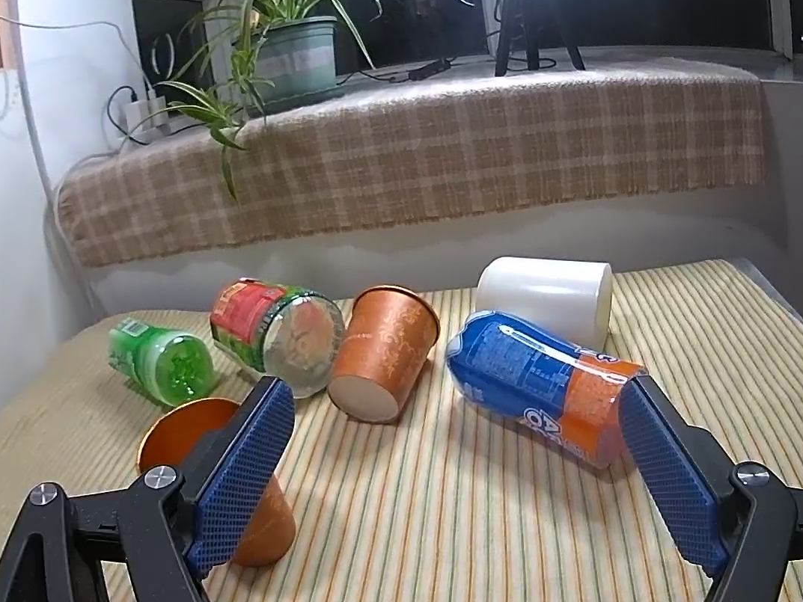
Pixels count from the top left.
(1) Sweeping a vertical line from the image's left edge toward its right, would it reach the white cup located at (559,296) before the orange paper cup located at (392,333)?
Solution: No.
(2) Is the white cup located at (559,296) less or more of a hazard to an arm working on the left side of the view than to one on the right?
Solution: Less.
